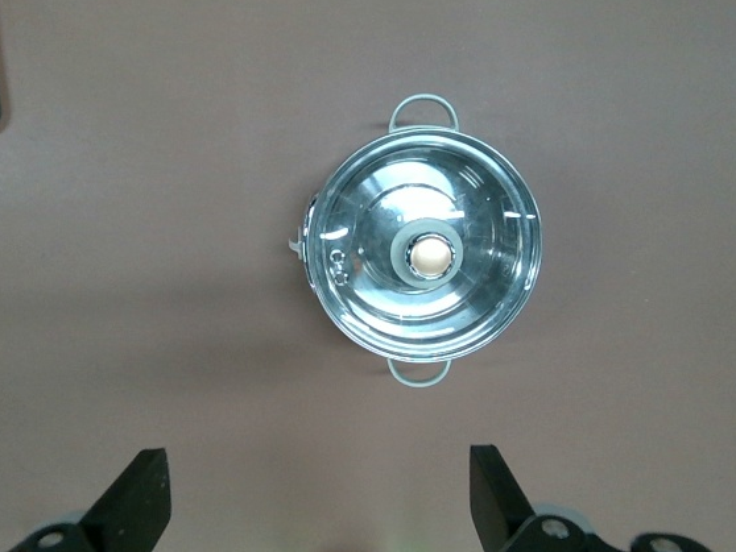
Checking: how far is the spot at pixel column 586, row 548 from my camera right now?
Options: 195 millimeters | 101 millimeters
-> 101 millimeters
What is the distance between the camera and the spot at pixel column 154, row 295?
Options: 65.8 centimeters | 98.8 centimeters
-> 65.8 centimeters
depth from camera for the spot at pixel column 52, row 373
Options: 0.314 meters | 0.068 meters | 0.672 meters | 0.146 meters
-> 0.672 meters
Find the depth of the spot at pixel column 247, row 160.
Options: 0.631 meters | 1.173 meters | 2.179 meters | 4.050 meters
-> 0.631 meters
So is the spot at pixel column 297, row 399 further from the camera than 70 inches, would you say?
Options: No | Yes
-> No
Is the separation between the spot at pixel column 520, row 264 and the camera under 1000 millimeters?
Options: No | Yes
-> Yes
